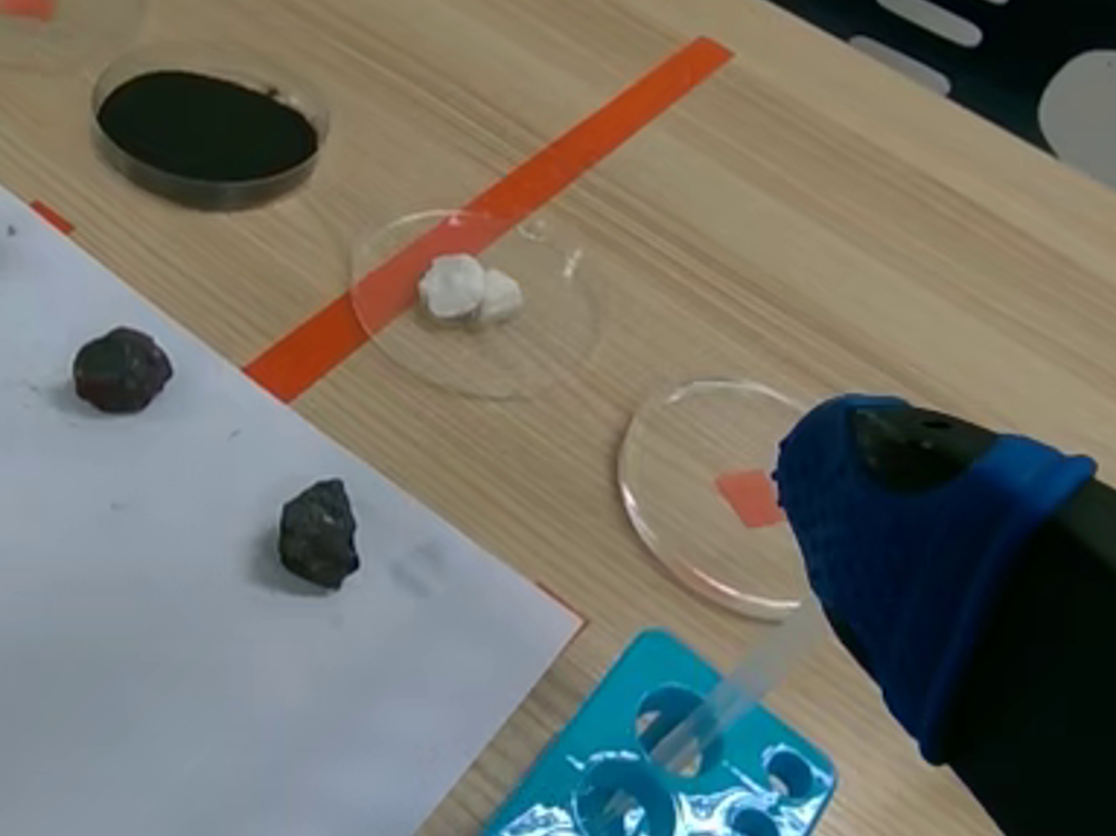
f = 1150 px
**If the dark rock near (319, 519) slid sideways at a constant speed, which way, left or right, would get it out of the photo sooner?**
left

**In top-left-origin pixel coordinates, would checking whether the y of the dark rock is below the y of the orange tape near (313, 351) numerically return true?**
no

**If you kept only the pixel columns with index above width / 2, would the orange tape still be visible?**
no

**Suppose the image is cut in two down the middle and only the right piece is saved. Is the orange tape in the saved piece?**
no

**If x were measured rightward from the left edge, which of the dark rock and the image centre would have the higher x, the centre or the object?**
the centre

